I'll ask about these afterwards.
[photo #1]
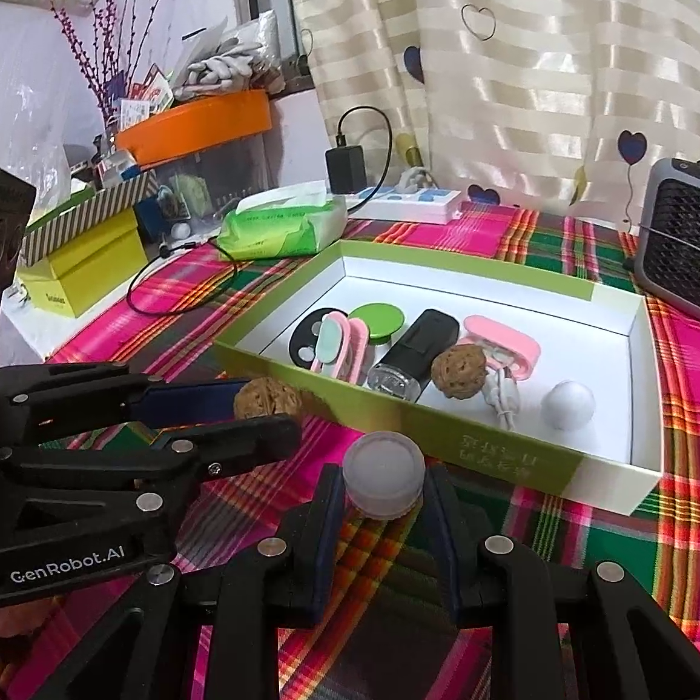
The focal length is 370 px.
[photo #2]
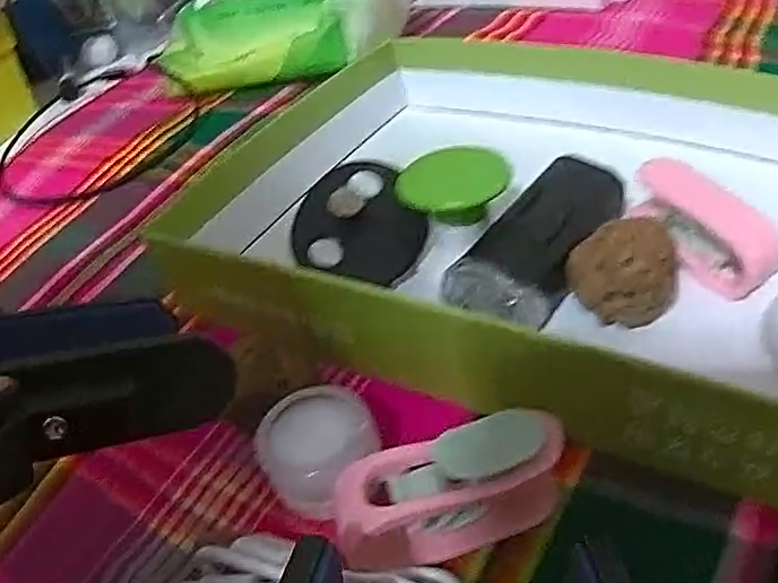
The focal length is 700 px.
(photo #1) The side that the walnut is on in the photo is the right.
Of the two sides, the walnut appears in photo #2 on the right.
